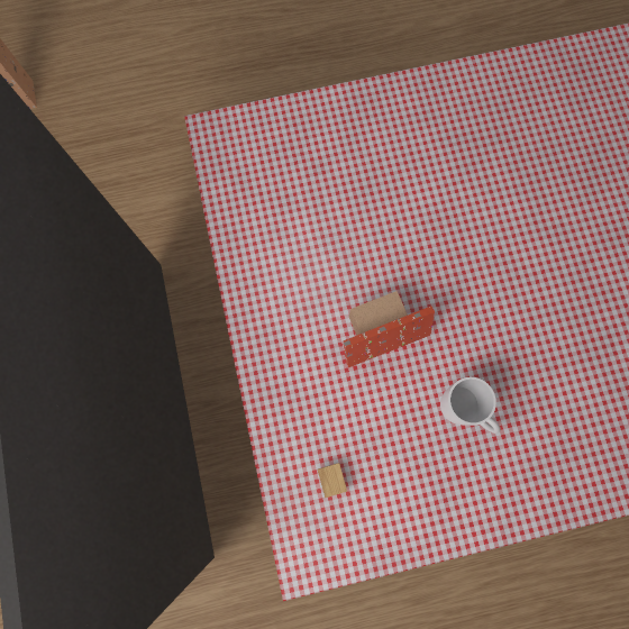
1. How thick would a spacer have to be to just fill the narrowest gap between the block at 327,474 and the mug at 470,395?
19.3 centimetres
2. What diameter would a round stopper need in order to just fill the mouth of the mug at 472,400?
6.8 centimetres
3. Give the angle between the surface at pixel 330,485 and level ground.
0°
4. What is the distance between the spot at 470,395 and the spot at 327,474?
27.7 centimetres
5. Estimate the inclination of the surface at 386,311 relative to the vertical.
90°
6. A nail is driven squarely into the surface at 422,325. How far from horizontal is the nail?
15°
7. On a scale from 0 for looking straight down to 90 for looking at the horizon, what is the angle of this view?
13°
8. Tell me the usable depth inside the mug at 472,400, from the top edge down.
8.0 centimetres
